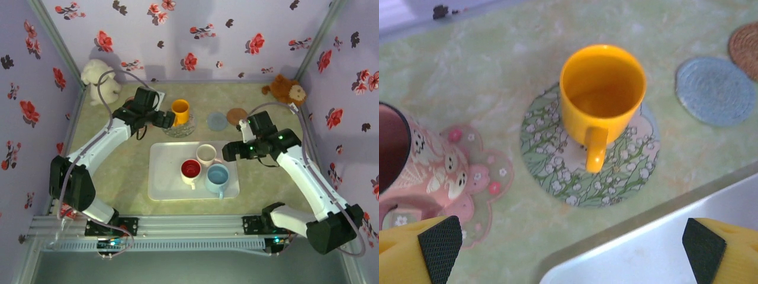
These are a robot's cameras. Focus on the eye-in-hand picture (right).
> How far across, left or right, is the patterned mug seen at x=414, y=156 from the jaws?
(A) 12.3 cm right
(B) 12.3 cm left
B
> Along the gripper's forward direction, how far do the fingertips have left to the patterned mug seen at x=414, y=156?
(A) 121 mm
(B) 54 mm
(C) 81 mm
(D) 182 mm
C
